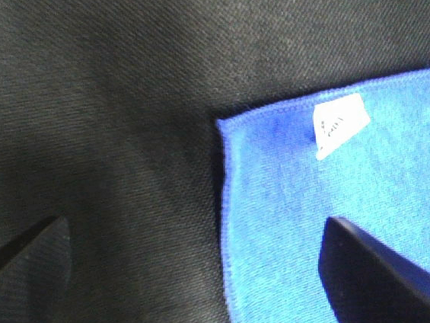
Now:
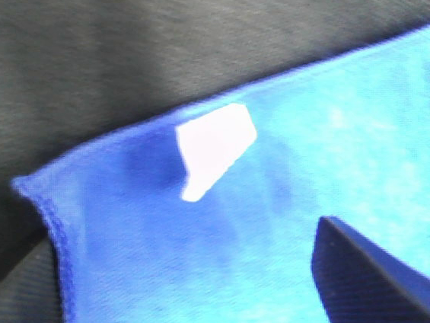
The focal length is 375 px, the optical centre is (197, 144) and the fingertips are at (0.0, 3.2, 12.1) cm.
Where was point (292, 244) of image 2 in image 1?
[379, 206]
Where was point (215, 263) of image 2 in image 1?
[320, 210]
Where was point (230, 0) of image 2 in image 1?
[357, 13]
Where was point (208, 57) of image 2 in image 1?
[337, 55]
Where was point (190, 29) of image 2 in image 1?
[326, 33]
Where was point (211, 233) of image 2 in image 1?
[321, 187]
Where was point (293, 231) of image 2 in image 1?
[381, 196]
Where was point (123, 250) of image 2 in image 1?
[259, 187]
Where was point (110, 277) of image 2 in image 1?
[249, 205]
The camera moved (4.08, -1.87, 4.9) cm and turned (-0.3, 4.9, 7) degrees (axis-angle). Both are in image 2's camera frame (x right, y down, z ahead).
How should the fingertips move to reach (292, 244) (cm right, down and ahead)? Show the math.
In image 1: (379, 206)
Lens distortion: small
Corrected for the turn = (379, 206) rotated by (0.3, -4.9, -7) degrees = (347, 182)
Shift in y = 182 - 244 = -62 px
Pixels from centre = 182 - 144 = 38 px
Depth = (focal length × move down - pixels from centre × move ahead) / shift = (375 × (-1.87) - 38 × 4.9) / (-62) = (-701.25 - 186.2) / (-62) = -887.45 / (-62) = 14.3 cm
Right of the camera = (x - centre x) × depth / focal length = (292 - 197) × 14.3 / 375 = 3.6 cm
Down from the camera = (y - centre y) × depth / focal length = (244 - 144) × 14.3 / 375 = 3.8 cm
From the fingertips = (right, down, depth) - fingertips = (3.6, 3.8, 14.3) - (0.0, 3.2, 12.1) = (3.6, 0.6, 2.2) cm
Would closing now pinch that exact spot? no
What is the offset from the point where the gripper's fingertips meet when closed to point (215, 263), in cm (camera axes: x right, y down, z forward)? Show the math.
In image 1: (320, 210)
Lens distortion: small
Corrected for the turn = (320, 210) rotated by (0.3, -4.9, -7) degrees = (292, 193)
Shift in x = 292 - 215 = 77 px
Pixels from centre = 292 - 197 = 95 px
Depth = (focal length × move right - pixels from centre × move ahead) / shift = (375 × 4.08 - 95 × 4.9) / 77 = (1530 - 465.5) / 77 = 1064.5 / 77 = 13.8 cm
Right of the camera = (x - centre x) × depth / focal length = (215 - 197) × 13.8 / 375 = 0.7 cm
Down from the camera = (y - centre y) × depth / focal length = (263 - 144) × 13.8 / 375 = 4.4 cm
From the fingertips = (right, down, depth) - fingertips = (0.7, 4.4, 13.8) - (0.0, 3.2, 12.1) = (0.7, 1.2, 1.7) cm
Would closing now pinch that exact spot? maybe
